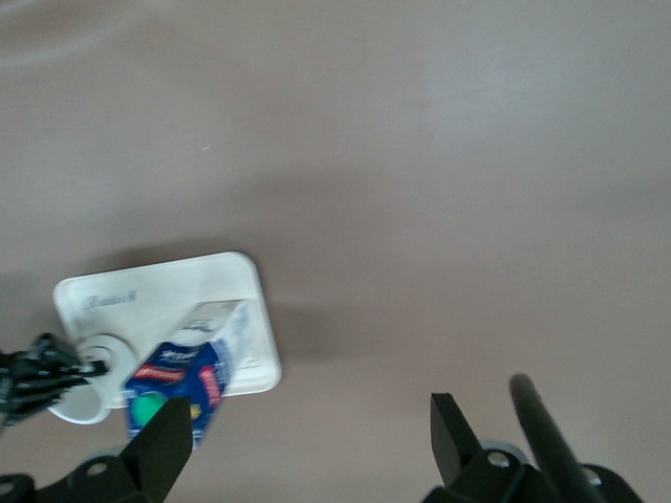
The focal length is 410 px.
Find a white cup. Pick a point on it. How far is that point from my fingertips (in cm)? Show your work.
Where the fingertips would meet: pixel (311, 400), depth ≈ 16.4 cm
White cup: pixel (87, 403), depth ≈ 61.3 cm
Ahead = object depth - fingertip depth = 61.3 - 16.4 = 44.9 cm
Right of the fingertips ≈ -37.1 cm
Down from the fingertips ≈ 17.1 cm
Distance = √(ahead² + right² + down²) = √(44.9² + (-37.1)² + 17.1²) = 60.7 cm
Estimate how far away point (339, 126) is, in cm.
50.7
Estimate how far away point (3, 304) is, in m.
0.62
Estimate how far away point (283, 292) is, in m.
0.58
